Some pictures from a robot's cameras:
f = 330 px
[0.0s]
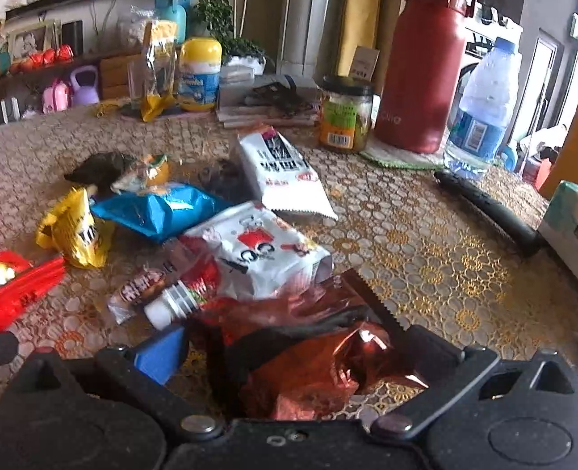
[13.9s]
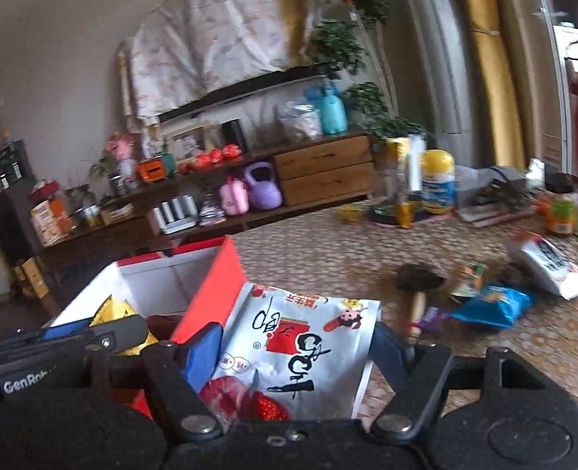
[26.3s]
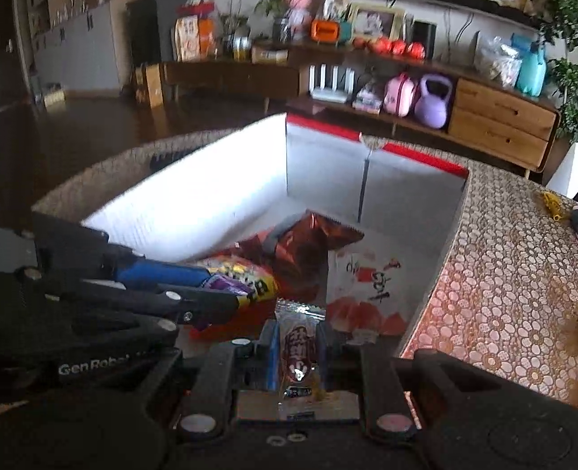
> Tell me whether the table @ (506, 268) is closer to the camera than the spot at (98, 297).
No
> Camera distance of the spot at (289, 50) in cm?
171.3
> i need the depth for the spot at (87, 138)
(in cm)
194.0
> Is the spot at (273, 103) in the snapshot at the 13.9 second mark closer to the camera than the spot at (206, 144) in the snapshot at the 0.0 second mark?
No
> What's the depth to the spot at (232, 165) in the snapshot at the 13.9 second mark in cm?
176.3
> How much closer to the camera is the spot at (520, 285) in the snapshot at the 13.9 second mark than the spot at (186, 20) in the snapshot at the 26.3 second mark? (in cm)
160.7
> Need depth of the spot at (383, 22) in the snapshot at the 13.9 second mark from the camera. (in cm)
145.1
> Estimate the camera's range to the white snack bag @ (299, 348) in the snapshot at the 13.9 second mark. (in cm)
12.1
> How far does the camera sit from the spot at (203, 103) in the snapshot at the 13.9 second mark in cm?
183.1
